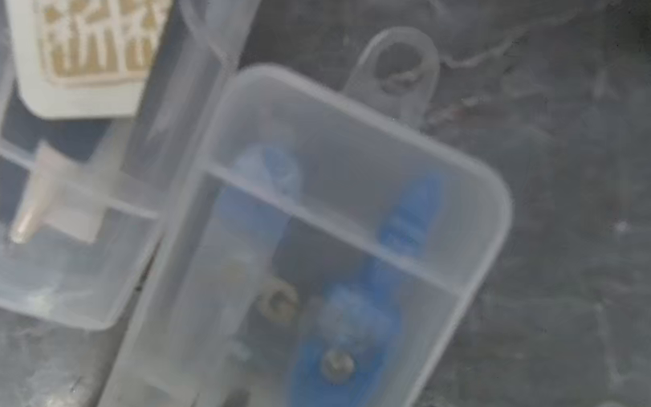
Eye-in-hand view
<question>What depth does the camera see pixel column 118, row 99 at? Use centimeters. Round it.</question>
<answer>about 7cm</answer>
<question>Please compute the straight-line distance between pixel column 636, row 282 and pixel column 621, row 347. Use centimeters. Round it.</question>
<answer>about 1cm</answer>
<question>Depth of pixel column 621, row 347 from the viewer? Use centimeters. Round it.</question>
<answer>about 9cm</answer>
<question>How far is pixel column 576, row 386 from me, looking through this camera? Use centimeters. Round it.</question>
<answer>about 9cm</answer>
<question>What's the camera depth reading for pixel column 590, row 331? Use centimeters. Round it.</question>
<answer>about 9cm</answer>
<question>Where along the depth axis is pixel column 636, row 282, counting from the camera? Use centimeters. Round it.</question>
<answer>about 9cm</answer>
